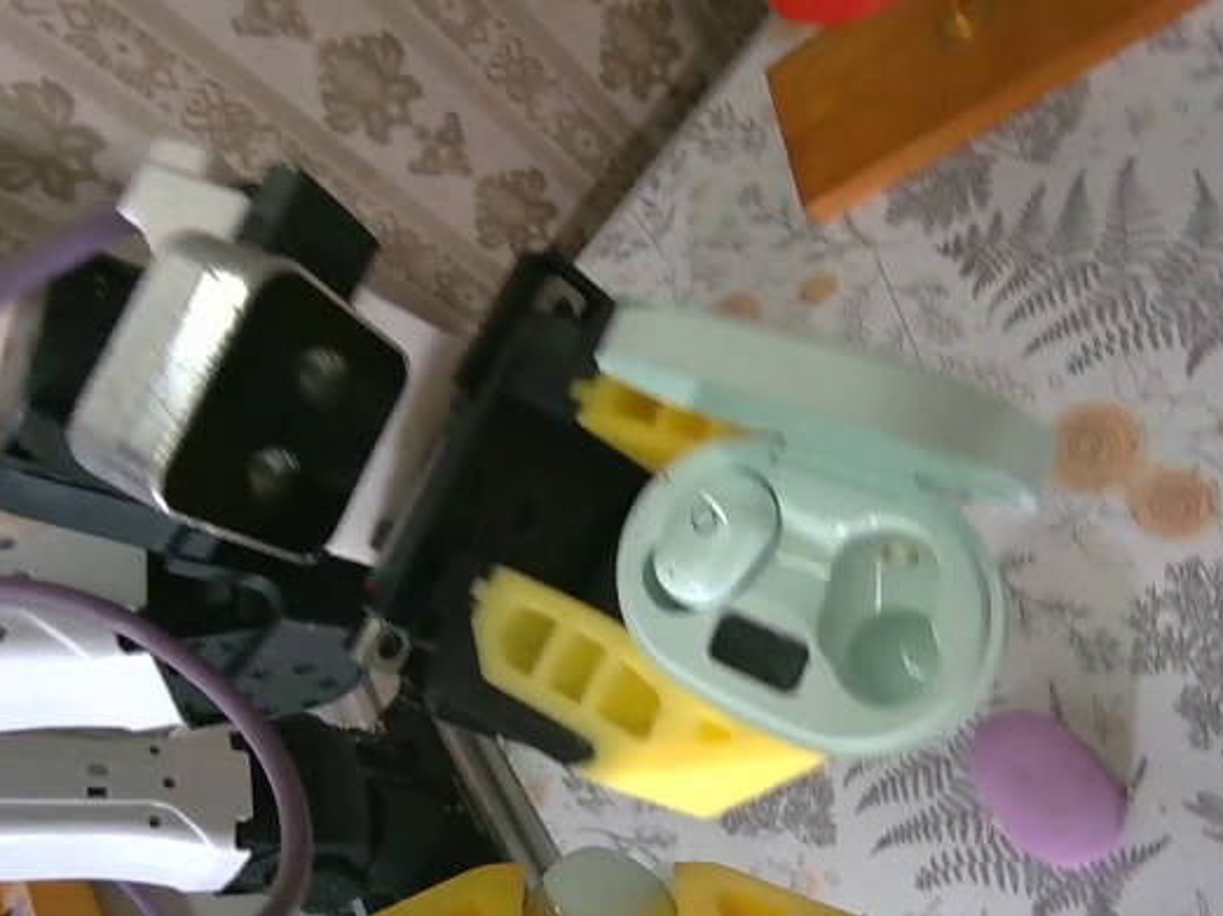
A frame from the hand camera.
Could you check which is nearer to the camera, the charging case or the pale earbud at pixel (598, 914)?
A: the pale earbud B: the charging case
A
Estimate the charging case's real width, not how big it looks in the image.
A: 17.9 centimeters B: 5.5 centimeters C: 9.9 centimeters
B
